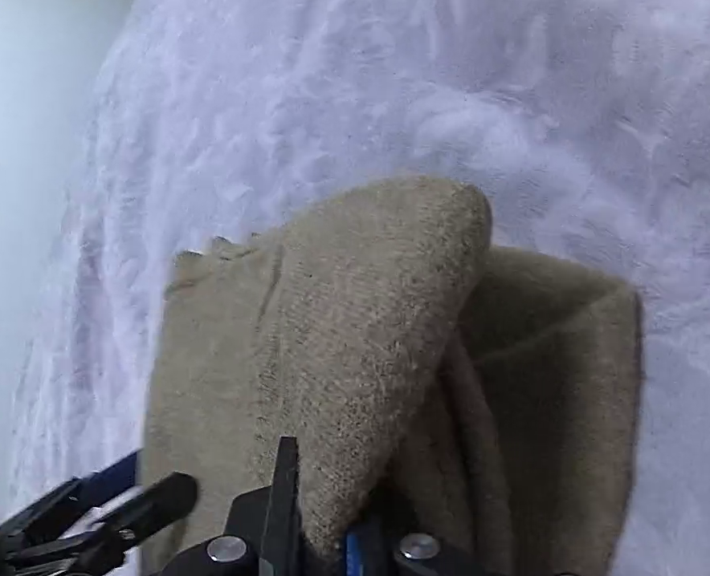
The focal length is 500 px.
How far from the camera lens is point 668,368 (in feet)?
0.426

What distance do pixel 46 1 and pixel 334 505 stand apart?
216.4 centimetres

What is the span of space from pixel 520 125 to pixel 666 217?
0.075 m

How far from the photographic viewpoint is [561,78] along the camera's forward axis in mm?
187

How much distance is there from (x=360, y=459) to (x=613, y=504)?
0.086 meters

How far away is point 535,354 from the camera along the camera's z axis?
0.475ft

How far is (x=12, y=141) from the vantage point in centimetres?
134.1

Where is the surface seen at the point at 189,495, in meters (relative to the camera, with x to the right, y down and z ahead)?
(-0.068, 0.086, 0.185)

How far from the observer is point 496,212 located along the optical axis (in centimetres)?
19.0

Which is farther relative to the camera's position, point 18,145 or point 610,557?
point 18,145

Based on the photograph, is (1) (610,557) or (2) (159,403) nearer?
(1) (610,557)

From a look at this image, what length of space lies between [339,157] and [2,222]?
1.530 m

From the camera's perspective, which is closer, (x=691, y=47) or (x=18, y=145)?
(x=691, y=47)

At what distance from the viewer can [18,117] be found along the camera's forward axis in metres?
1.361

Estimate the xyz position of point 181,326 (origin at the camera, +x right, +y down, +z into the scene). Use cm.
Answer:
(-9.1, 1.9, 24.8)

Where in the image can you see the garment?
[330, 358]

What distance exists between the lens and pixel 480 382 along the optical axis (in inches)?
5.88

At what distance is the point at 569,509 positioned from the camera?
12.7cm
